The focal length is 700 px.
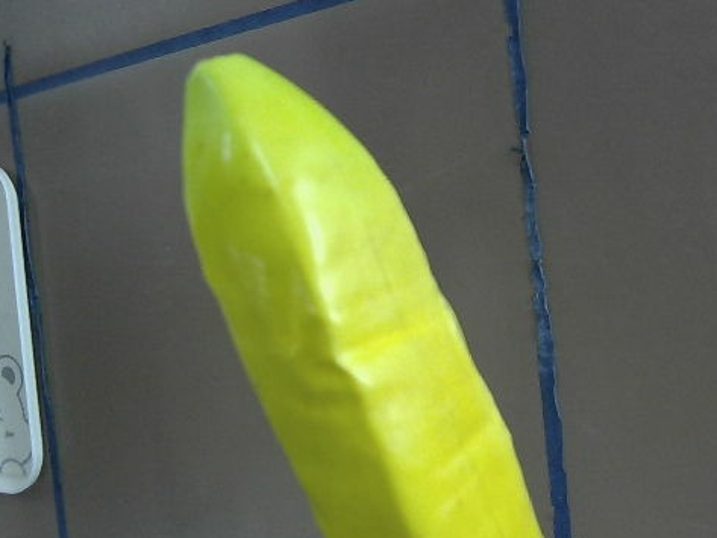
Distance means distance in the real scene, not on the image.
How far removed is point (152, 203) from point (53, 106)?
0.12 meters

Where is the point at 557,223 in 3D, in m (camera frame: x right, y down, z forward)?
(0.108, -0.025, 0.375)

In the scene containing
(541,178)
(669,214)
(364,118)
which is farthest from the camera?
(364,118)

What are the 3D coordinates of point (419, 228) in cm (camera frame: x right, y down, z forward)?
(3.6, -2.4, 41.3)

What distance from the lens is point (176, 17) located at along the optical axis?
1.603ft

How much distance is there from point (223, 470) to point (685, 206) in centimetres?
34.2

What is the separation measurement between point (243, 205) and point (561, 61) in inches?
11.99

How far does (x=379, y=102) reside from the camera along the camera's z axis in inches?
16.59

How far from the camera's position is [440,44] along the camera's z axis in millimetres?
402

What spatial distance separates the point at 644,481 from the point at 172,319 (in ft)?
1.07

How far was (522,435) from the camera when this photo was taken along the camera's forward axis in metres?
0.39

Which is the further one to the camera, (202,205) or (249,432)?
(249,432)

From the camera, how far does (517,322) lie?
1.273 feet

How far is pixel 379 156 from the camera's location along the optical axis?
0.42 meters

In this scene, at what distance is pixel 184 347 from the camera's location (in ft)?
1.64

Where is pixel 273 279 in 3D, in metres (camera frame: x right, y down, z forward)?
(-0.013, 0.002, 0.112)

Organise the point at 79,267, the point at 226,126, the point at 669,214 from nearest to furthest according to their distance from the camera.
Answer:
the point at 226,126 < the point at 669,214 < the point at 79,267

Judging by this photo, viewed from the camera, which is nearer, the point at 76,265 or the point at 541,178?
the point at 541,178

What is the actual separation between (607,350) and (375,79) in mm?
206

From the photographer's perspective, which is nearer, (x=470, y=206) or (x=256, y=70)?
(x=256, y=70)

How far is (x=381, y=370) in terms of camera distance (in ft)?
0.37

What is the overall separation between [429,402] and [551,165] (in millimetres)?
284

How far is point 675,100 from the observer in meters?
0.35
